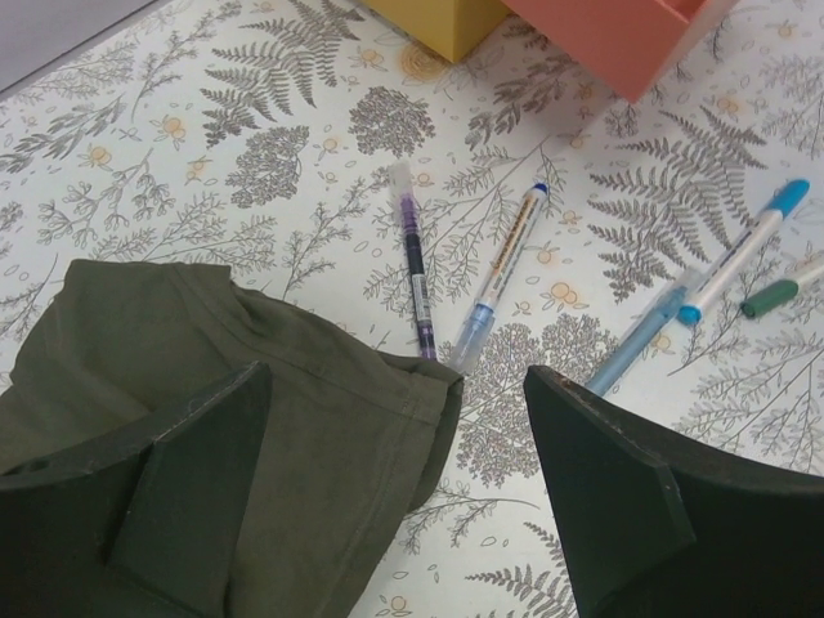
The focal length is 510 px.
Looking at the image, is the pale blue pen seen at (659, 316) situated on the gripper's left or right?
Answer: I'd say right.
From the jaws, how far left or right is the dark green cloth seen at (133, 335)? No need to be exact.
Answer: Something like 6 inches to the left.
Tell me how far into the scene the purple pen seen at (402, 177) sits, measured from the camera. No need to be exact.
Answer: 13 inches from the camera.
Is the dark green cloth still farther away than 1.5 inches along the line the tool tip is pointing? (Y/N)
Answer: Y.
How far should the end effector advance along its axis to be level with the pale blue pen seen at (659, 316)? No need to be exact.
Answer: 4 inches from the fingertips.
